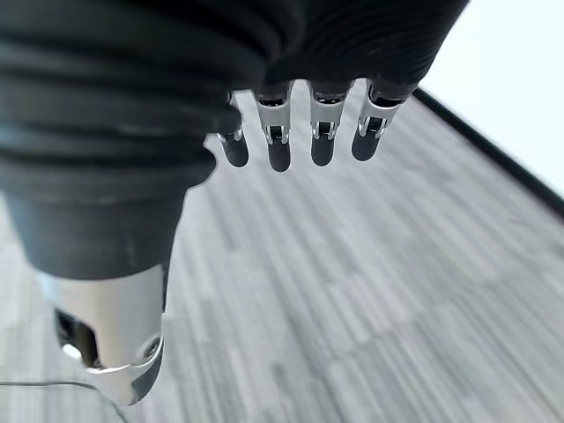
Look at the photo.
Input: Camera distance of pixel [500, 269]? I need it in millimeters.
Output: 606
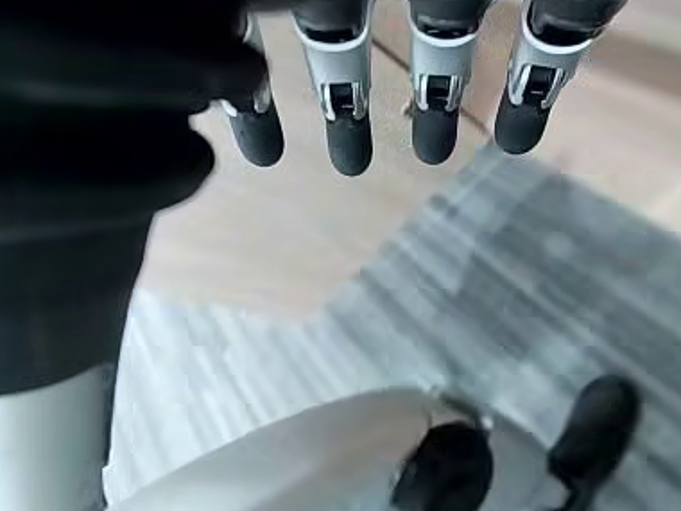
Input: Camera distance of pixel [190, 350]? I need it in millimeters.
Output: 1098
